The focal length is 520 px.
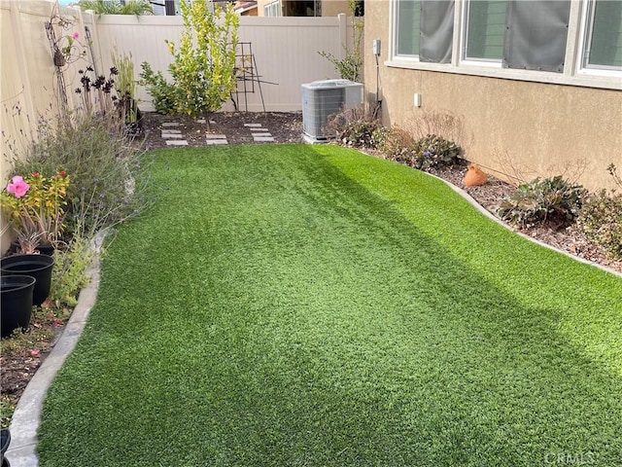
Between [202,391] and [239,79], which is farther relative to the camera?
[239,79]

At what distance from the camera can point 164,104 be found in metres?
9.99

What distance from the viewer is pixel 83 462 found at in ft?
7.26

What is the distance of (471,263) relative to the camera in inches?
162

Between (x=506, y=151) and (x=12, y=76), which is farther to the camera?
(x=506, y=151)

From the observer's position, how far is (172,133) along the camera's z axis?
978 cm

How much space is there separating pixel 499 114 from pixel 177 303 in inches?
170

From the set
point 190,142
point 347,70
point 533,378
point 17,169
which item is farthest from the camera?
point 347,70

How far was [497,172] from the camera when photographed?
6.23 metres

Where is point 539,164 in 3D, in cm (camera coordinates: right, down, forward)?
(237, -71, 543)

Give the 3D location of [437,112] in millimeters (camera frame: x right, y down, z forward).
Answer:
(1761, -1680, 7285)

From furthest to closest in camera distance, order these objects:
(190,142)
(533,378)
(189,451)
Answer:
(190,142) > (533,378) > (189,451)

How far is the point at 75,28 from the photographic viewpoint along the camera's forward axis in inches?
328

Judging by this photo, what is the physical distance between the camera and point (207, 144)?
29.9 feet

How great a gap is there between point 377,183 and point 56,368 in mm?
4311

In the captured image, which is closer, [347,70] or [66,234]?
[66,234]

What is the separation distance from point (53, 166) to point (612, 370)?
443 centimetres

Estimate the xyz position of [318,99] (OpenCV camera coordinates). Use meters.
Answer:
(0.12, -2.26, 8.88)

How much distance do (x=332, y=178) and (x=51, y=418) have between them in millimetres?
4724

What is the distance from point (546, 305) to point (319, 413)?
5.94 ft

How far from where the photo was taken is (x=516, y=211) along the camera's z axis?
4.86 meters

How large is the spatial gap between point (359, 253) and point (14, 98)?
318cm

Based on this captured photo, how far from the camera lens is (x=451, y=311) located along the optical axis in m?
3.39
